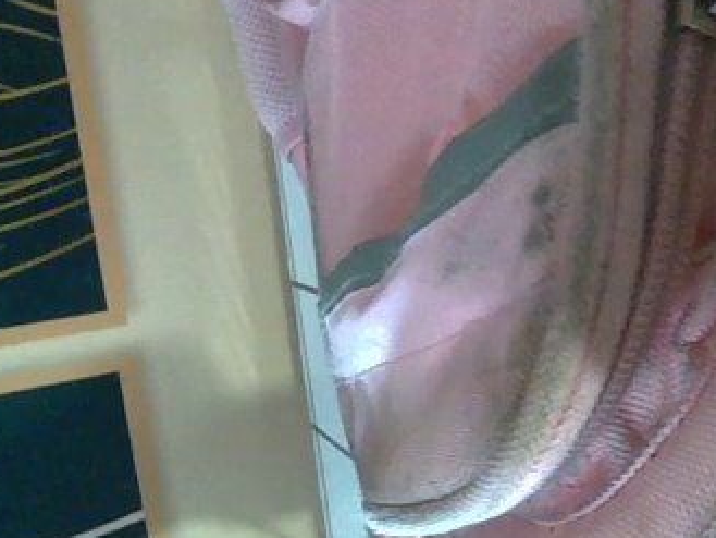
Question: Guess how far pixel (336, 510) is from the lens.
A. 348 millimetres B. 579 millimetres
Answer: B.

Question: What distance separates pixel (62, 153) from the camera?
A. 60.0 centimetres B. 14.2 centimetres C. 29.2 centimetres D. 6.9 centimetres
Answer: A.

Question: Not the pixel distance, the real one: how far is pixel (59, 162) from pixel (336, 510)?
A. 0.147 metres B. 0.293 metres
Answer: B.

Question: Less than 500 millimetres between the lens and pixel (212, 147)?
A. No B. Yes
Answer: A.

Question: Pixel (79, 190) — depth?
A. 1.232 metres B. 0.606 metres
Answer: B.

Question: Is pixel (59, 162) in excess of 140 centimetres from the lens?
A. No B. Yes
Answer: A.

